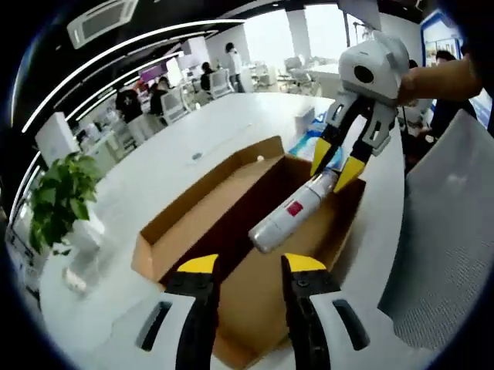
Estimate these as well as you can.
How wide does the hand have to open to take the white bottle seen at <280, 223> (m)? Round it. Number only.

0.03

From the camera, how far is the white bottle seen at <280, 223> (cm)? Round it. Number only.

16

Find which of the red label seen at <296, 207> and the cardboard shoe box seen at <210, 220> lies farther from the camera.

cardboard shoe box

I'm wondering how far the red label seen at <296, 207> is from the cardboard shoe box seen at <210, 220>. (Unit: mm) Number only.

133

